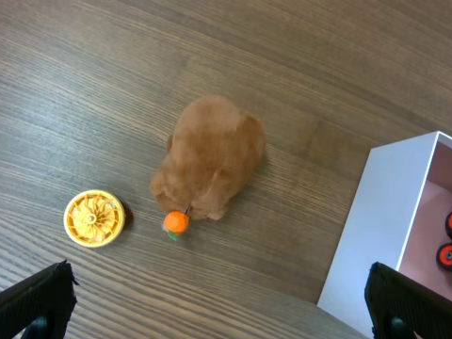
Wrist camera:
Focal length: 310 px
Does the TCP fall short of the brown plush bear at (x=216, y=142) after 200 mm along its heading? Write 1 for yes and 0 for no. 0
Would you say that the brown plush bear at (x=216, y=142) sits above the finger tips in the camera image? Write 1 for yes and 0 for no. 1
